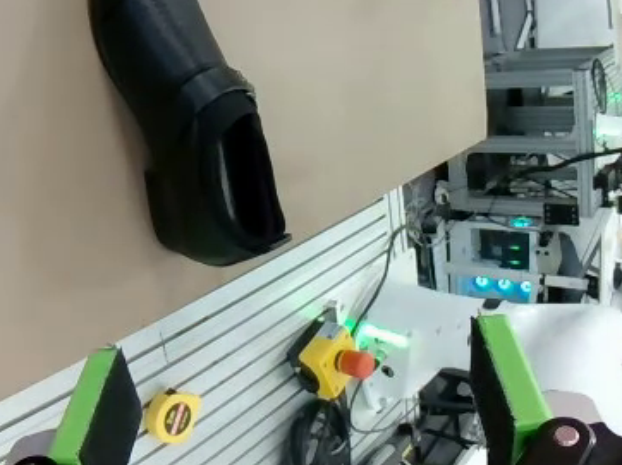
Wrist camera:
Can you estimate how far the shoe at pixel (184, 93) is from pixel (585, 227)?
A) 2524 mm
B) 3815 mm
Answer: A) 2524 mm
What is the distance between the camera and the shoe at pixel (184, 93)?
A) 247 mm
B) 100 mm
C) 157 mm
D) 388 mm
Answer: D) 388 mm
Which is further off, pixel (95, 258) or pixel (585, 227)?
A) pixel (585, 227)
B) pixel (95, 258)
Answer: A) pixel (585, 227)
